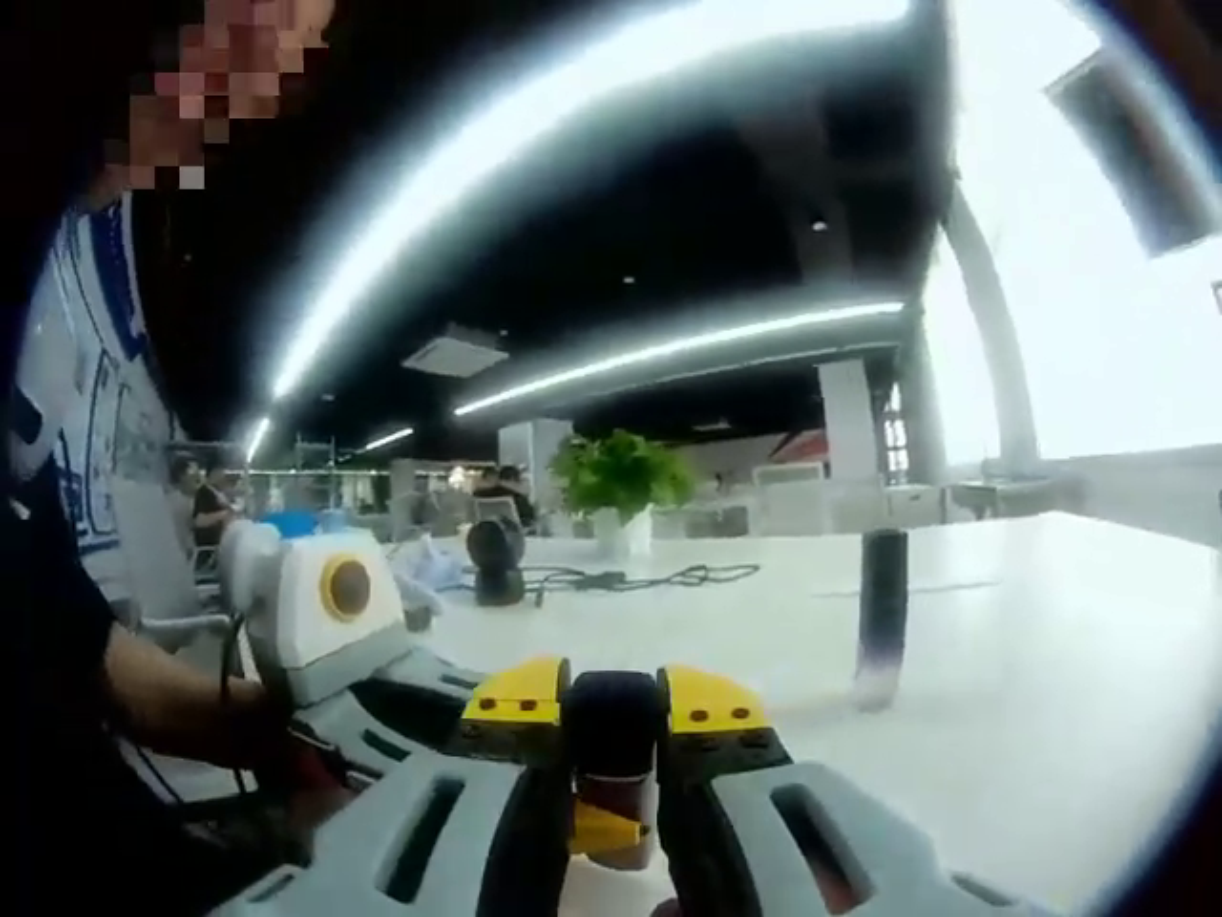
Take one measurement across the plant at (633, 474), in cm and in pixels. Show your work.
Real size ≈ 29.8 cm
Opposite edges: (562, 484), (687, 467)
Size in pixels = sqrt((687 - 562)^2 + (484 - 467)^2) = 126 px
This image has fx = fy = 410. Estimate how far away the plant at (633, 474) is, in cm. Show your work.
Depth = focal length * real size / size in pixels = 410 * 29.8 / 126 = 97.0 cm
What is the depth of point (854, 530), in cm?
120.8
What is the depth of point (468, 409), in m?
4.894
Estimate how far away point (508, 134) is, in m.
1.496
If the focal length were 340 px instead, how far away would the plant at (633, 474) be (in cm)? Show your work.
Depth = focal length * real size / size in pixels = 340 * 29.8 / 126 = 80.4 cm
